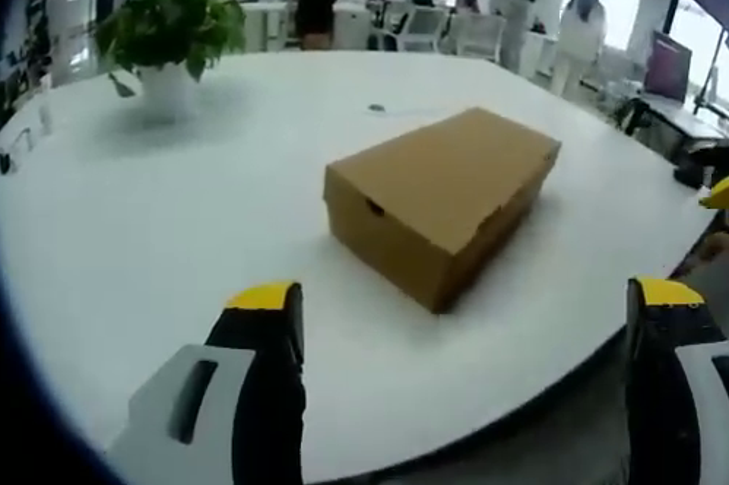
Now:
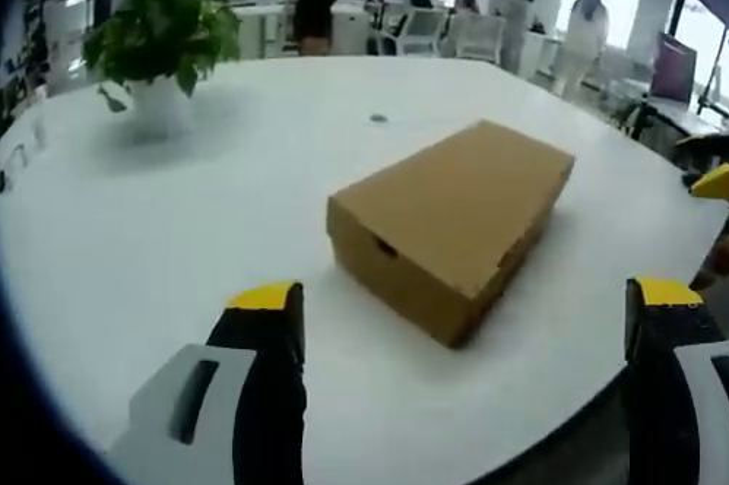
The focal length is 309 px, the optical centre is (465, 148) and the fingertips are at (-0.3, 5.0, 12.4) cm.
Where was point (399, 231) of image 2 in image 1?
[390, 196]
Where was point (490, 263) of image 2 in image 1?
[472, 225]
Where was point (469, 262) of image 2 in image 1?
[454, 224]
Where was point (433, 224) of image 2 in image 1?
[420, 190]
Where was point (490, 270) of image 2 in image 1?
[471, 231]
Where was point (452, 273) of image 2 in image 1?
[433, 231]
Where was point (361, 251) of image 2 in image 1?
[354, 218]
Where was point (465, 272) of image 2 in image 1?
[449, 234]
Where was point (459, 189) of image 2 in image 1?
[447, 163]
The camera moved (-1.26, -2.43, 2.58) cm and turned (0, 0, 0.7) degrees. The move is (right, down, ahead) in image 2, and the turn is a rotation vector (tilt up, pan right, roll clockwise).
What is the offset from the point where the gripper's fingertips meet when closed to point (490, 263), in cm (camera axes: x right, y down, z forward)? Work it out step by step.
In image 1: (472, 225)
Lens distortion: too large to triangulate
Depth ~ 22.7 cm
Right of the camera ~ 1.9 cm
Down from the camera ~ 8.9 cm
Offset = (right, down, depth) - fingertips = (1.9, 8.9, 22.7) - (-0.3, 5.0, 12.4) = (2.2, 3.9, 10.3) cm
Between the fingers? no
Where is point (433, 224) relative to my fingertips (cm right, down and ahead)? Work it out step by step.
In image 1: (420, 190)
Lens distortion: small
Without the rotation = (420, 190) rotated by (0, 0, -0.7) degrees = (421, 191)
Parallax in y = 191 - 224 = -33 px
Pixels from centre = 191 - 148 = 43 px
Depth = (focal length * move down - pixels from centre * move ahead) / parallax = (309 * (-2.43) - 43 * 2.58) / (-33) = (-750.87 - 110.94) / (-33) = -861.81 / (-33) = 26.1 cm
Right of the camera = (x - centre x) * depth / focal length = (433 - 465) * 26.1 / 309 = -2.7 cm
Down from the camera = (y - centre y) * depth / focal length = (224 - 148) * 26.1 / 309 = 6.4 cm
Offset = (right, down, depth) - fingertips = (-2.7, 6.4, 26.1) - (-0.3, 5.0, 12.4) = (-2.4, 1.4, 13.7) cm
Between the fingers? no
